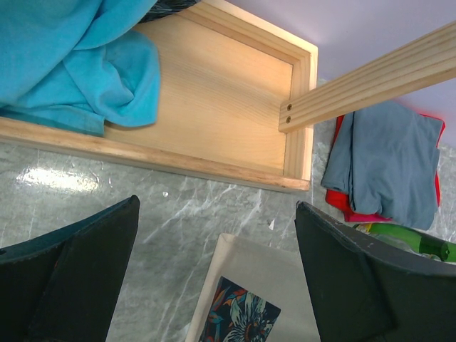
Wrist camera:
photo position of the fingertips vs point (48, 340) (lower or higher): higher
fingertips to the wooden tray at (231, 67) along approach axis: 31.3 centimeters
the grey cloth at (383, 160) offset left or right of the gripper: 28.2 centimeters right
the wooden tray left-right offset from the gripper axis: 0.9 centimeters right
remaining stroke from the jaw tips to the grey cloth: 25.3 centimeters
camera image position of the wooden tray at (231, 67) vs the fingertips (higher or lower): higher
